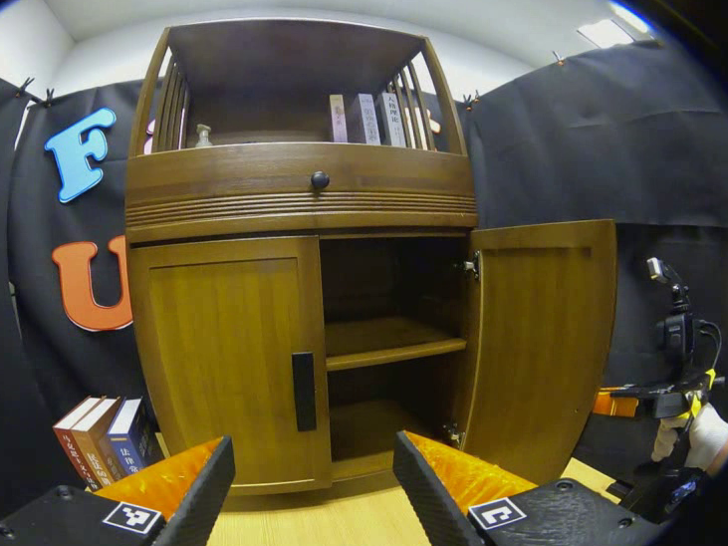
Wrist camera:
**From where the camera stands, is the wooden shoe cabinet at (299, 195) or the inner shelf at (392, 342) closer?**
The wooden shoe cabinet is closer to the camera.

**From where the camera stands, is the black vertical handle at (305, 391) or the small bottle at (202, 135) closer?**
The black vertical handle is closer to the camera.

**From where the camera stands, is point (448, 319) or point (281, 219) closer?**
Point (281, 219) is closer to the camera.

**From where the camera stands, is point (510, 361) or point (568, 153) closer?**
Point (510, 361) is closer to the camera.

